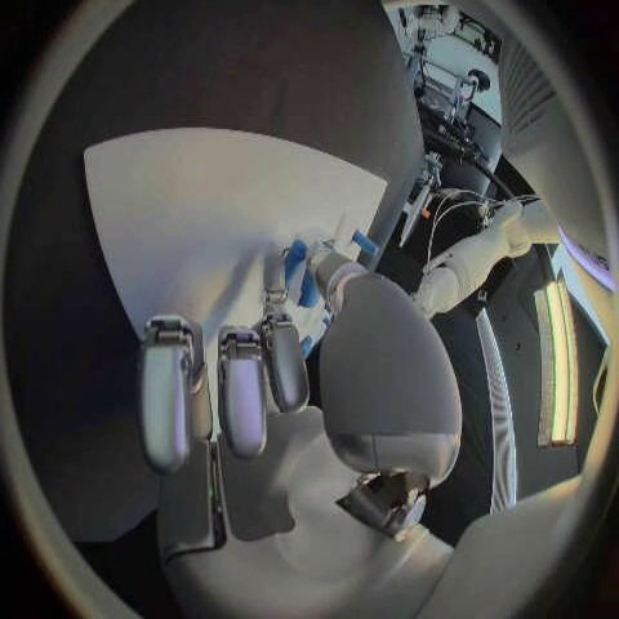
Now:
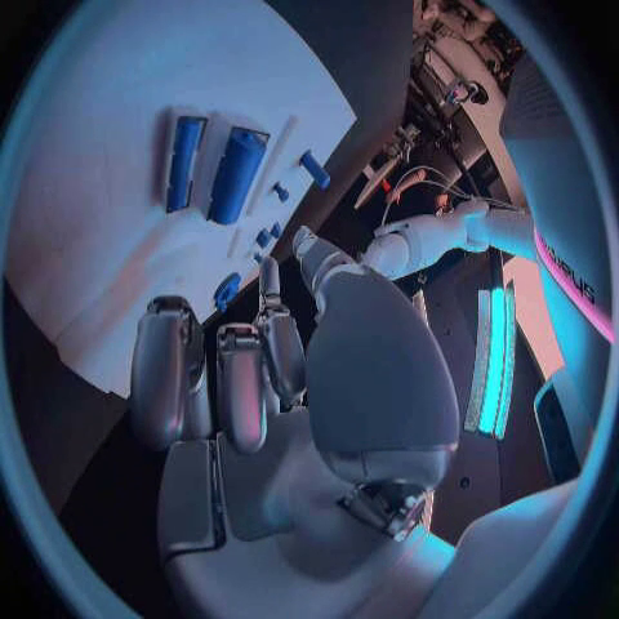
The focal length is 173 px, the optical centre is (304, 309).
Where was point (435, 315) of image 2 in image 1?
[502, 330]
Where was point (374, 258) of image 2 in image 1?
[426, 296]
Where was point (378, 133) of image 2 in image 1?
[407, 179]
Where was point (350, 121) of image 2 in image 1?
[382, 189]
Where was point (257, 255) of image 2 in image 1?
[325, 320]
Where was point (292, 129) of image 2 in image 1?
[343, 221]
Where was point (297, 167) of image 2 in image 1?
[350, 244]
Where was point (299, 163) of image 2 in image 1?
[351, 241]
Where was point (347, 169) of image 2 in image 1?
[387, 221]
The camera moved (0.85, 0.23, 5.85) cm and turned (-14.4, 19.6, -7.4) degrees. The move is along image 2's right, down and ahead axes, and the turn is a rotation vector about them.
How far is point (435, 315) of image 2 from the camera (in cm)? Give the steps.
Match in image 1: (502, 330)
Lens distortion: too large to triangulate
Depth by eye ≈ 231.5 cm
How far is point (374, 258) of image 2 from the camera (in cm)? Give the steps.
Match in image 1: (426, 296)
Lens distortion: too large to triangulate
Depth by eye ≈ 35.0 cm
